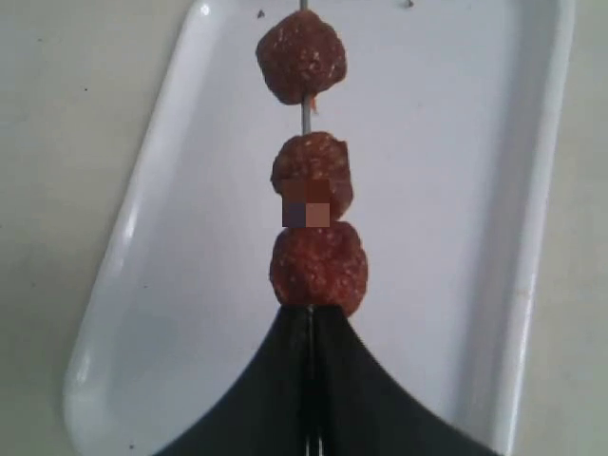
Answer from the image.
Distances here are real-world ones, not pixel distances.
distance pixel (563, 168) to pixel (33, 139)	30 centimetres
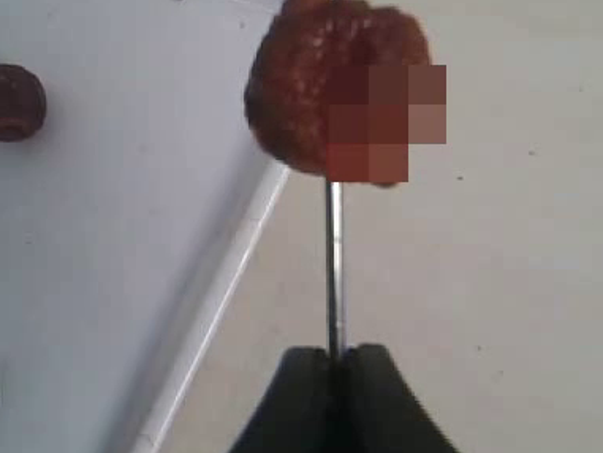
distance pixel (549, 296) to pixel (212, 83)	12 centimetres
